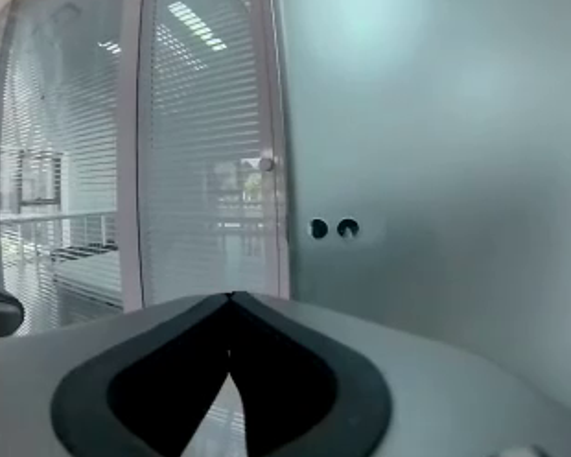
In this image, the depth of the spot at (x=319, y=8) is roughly 51.2 centimeters.
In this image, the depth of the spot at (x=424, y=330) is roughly 57.0 centimeters.
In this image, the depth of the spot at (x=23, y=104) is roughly 81.3 centimeters.
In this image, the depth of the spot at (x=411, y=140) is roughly 52.3 centimeters.
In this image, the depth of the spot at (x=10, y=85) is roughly 83.6 centimeters.
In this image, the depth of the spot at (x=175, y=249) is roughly 69.4 centimeters.
